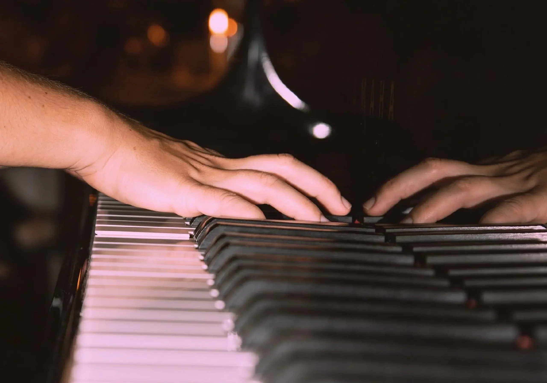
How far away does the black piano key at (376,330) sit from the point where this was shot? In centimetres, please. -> 23.2cm
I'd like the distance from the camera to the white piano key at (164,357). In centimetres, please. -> 22.8cm
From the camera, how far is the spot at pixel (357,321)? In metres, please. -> 0.233m
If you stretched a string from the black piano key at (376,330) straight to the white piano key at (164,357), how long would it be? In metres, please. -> 0.066m
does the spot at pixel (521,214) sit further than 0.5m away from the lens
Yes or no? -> no
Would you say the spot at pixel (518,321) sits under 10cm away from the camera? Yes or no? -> no
